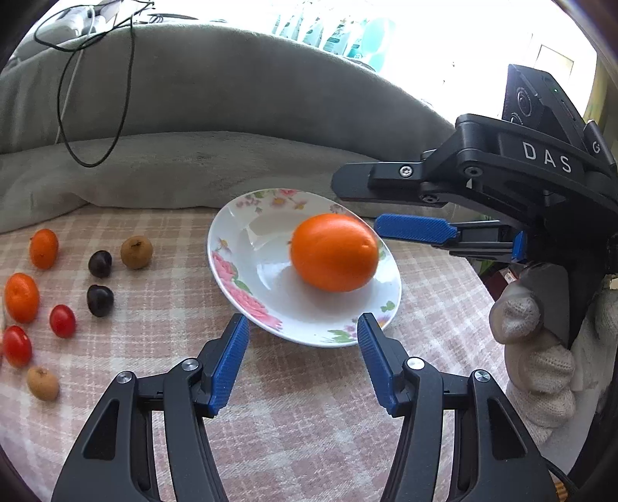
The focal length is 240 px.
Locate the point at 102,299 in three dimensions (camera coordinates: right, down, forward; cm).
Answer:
(-14.5, 3.1, 12.3)

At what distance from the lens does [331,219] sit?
0.188 meters

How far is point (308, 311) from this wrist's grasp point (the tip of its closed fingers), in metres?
0.059

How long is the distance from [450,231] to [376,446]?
163 mm

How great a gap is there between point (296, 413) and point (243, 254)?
0.134 m

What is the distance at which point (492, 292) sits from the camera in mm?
597

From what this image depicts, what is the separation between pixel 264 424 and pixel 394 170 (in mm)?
161

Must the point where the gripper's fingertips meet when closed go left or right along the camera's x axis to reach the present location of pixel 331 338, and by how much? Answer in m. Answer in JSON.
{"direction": "right", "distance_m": 0.019}

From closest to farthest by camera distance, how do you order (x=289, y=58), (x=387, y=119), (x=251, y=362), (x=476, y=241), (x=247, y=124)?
(x=476, y=241) < (x=251, y=362) < (x=289, y=58) < (x=247, y=124) < (x=387, y=119)

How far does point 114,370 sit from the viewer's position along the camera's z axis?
10.9 centimetres

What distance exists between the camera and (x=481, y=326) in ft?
0.865

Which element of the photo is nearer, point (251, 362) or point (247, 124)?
point (251, 362)

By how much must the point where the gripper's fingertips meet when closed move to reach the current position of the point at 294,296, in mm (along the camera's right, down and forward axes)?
(-8, -1, 68)

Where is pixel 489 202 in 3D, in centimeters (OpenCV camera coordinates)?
(7.0, -2.0, 6.7)

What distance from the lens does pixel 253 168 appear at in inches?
9.59

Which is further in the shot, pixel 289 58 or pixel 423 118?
pixel 423 118

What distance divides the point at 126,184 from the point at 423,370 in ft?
0.894

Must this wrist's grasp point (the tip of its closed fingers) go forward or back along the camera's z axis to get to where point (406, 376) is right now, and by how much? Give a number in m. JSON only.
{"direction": "back", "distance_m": 0.060}

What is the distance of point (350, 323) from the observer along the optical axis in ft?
0.585

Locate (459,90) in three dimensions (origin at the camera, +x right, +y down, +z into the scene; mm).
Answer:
(969, -1038, 966)

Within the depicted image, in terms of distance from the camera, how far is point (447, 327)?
241mm

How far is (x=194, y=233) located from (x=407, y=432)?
22.7cm

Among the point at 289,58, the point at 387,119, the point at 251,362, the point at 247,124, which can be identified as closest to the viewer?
the point at 251,362

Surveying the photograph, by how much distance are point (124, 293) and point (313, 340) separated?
15.0cm

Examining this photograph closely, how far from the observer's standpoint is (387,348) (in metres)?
0.085

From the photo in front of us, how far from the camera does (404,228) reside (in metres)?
0.155

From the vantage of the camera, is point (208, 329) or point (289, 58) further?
point (289, 58)
